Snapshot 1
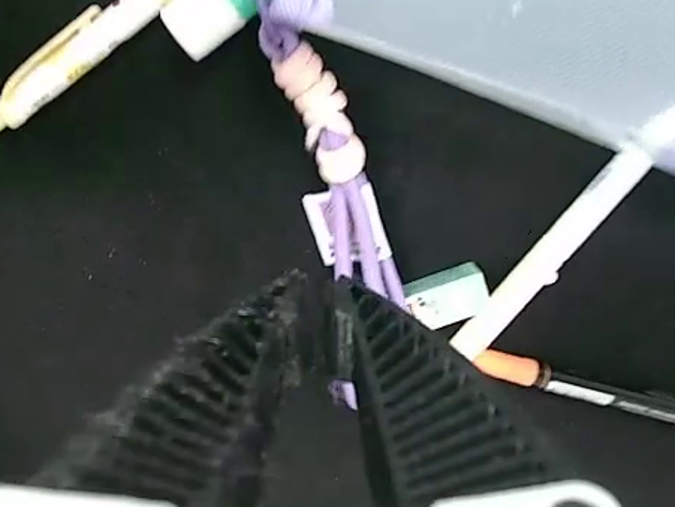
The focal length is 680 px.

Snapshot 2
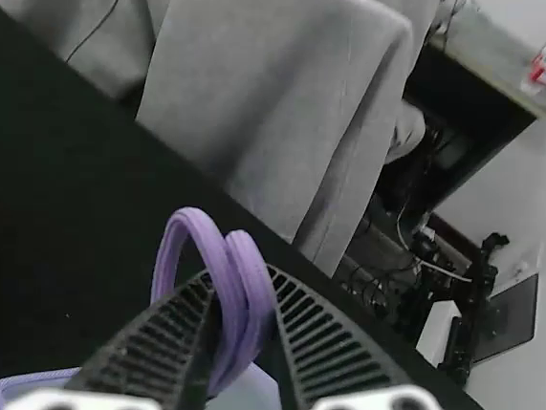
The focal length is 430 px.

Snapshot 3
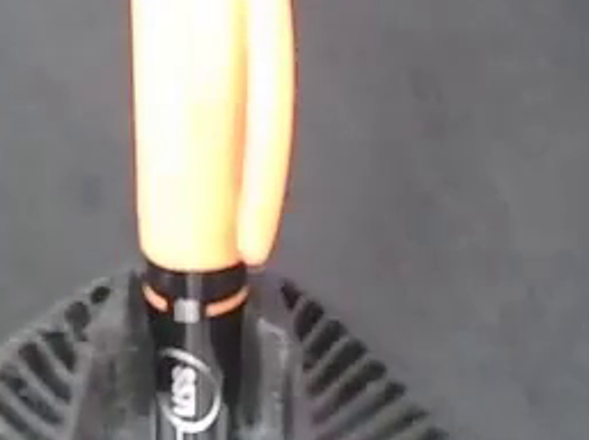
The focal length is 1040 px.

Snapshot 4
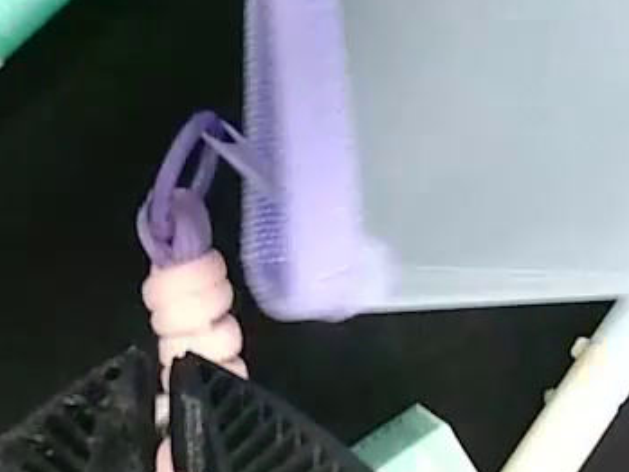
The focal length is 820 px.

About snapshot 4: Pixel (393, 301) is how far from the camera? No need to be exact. I'd estimate 18 cm.
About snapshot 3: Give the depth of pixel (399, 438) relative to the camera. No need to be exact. That's 10 cm.
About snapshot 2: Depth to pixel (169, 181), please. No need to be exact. I'd estimate 50 cm.
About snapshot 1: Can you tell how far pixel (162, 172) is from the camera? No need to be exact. Its depth is about 25 cm.
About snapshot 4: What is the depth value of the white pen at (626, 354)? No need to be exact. The white pen at (626, 354) sits about 18 cm away.
